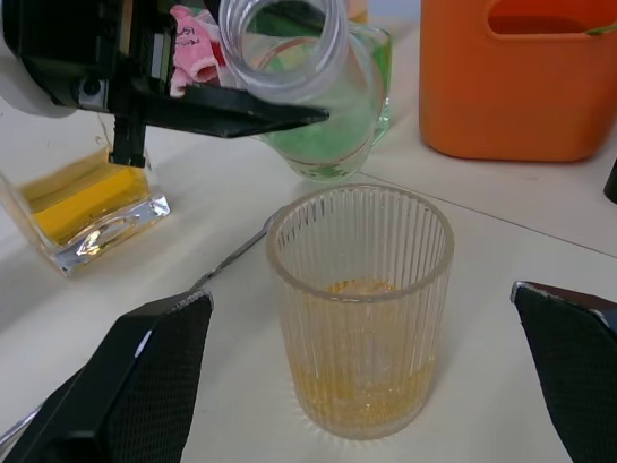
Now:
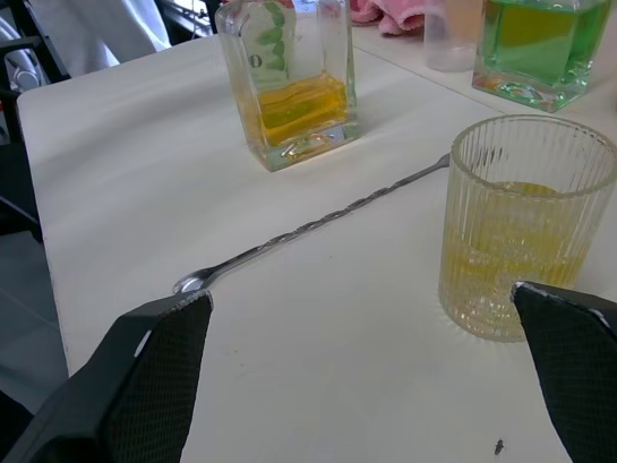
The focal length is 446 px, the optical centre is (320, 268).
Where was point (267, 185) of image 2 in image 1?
[67, 292]
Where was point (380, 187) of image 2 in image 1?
[205, 272]
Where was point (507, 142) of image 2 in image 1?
[329, 218]
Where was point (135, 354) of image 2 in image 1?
on the gripper
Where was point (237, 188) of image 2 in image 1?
[21, 307]
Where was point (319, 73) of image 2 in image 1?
[100, 147]
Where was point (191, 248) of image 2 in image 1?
out of view
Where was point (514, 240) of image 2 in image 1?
[363, 345]
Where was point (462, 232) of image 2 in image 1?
[303, 340]
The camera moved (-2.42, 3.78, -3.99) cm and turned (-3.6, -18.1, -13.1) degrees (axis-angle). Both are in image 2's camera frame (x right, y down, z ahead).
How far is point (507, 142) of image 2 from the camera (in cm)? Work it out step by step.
Same point in image 1: (329, 218)
Lens distortion: small
Without the rotation = (329, 218) rotated by (3.6, 18.1, 13.1) degrees = (491, 206)
Parallax in y = 206 - 142 = 64 px
Pixels from centre = 206 - 268 = -62 px
Depth = (focal length · move down - pixels from centre · move ahead) / parallax = (446 · 3.78 - (-62) · (-3.99)) / 64 = (1685.88 - 247.38) / 64 = 1438.5 / 64 = 22.5 cm
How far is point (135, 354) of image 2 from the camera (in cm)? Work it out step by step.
Same point in image 1: it moves with the camera, so can't triangulate
Estimated depth ≈ 6.6 cm
